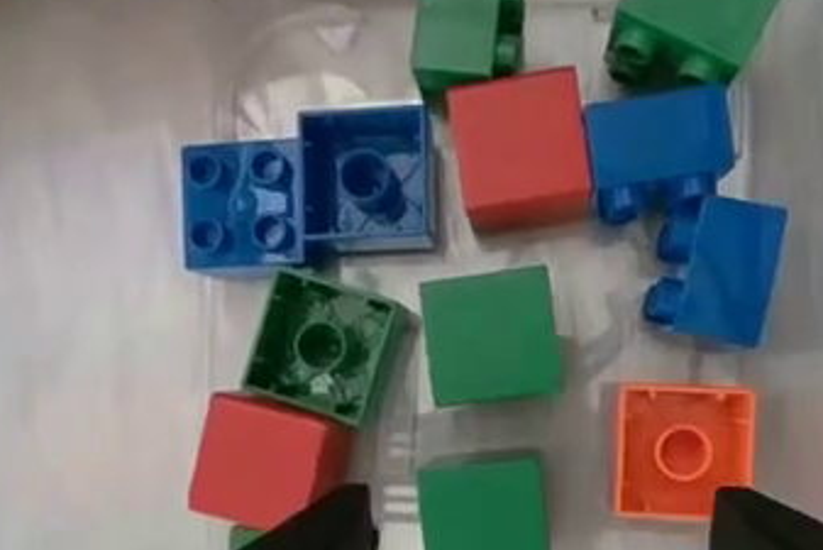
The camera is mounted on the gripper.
[request] How wide do my fingers need to spread to hold the small green cube located at (487, 319)? Give it in centimeters.
[reply] 3.1 cm
[request] How wide do my fingers need to spread to hold the orange brick located at (682, 424)? Give it in centimeters.
[reply] 3.2 cm
[request] How wide do my fingers need to spread to hold the red block located at (521, 140)? Give it in centimeters.
[reply] 3.0 cm
[request] Give me the range from the camera to the orange brick located at (682, 424). Give it in centimeters.
[reply] 19.0 cm
